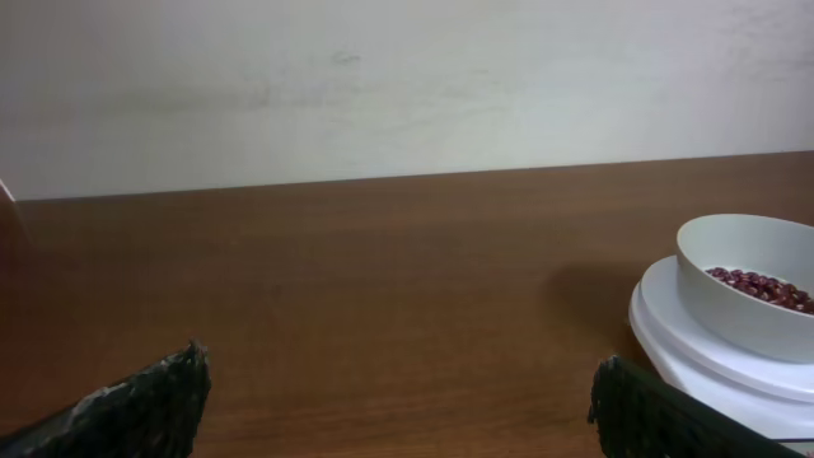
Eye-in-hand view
**Question:** What's the left-right and up-down distance between where the gripper is pointing and the scale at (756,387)?
**Answer:** 214mm right / 125mm down

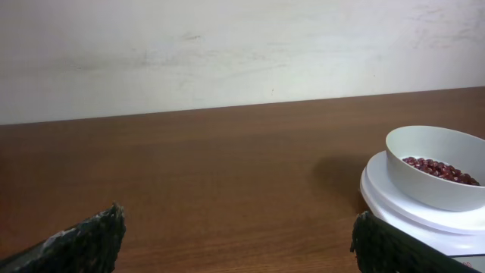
**Question:** What's the left-right and up-down distance between where the gripper is pointing and the scale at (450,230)?
**Answer:** 215mm right / 126mm down

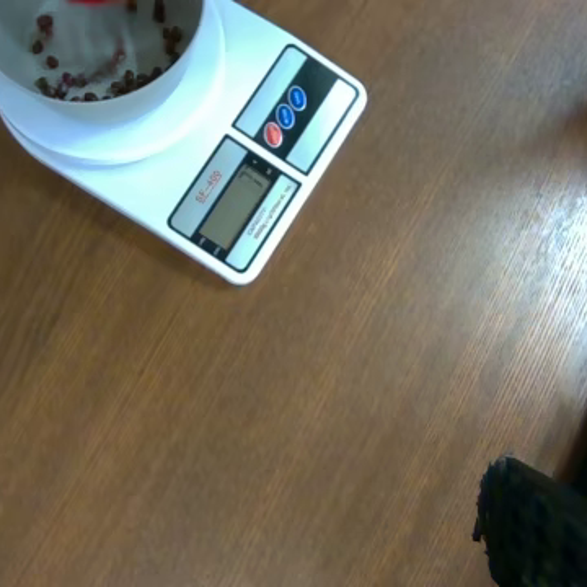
**Question:** What's the left-right and up-down distance between where the gripper is pointing and the red button?
**Answer:** 18mm right / 19mm up

